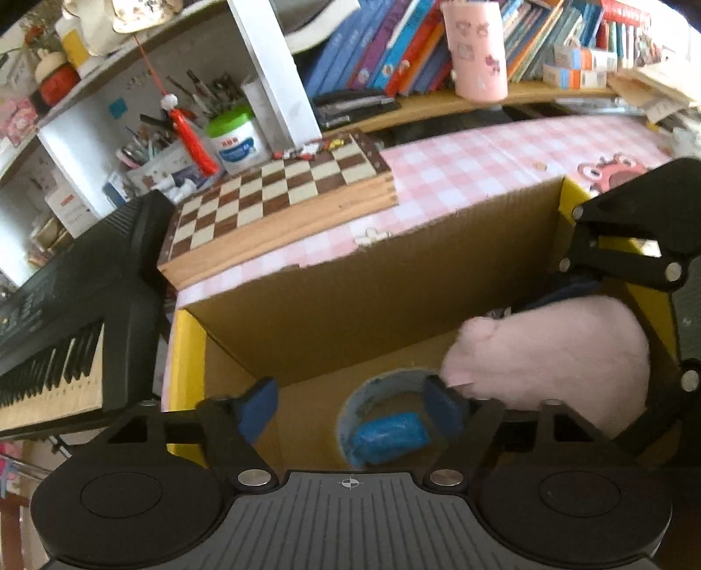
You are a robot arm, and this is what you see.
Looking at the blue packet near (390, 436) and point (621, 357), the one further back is the blue packet near (390, 436).
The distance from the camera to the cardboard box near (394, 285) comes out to 7.2 inches.
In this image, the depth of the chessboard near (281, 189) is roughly 13.6 inches.
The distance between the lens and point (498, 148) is 14.9 inches.
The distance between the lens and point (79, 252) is 16.7 inches.
